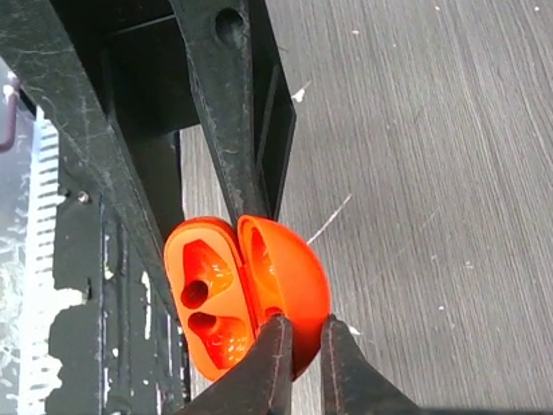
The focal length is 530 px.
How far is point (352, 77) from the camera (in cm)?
40.3
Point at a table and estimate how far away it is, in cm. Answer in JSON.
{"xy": [497, 273], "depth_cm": 33.6}
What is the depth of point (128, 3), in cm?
14.8
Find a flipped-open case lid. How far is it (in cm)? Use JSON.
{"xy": [291, 273], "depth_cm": 13.5}
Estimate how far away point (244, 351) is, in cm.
15.3
